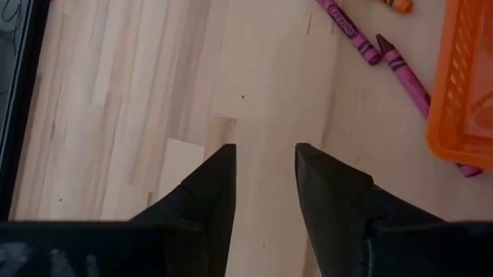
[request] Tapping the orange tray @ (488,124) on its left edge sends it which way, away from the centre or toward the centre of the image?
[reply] Away from the centre
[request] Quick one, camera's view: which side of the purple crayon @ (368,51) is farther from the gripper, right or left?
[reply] Right
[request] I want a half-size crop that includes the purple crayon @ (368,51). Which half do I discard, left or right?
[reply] Left
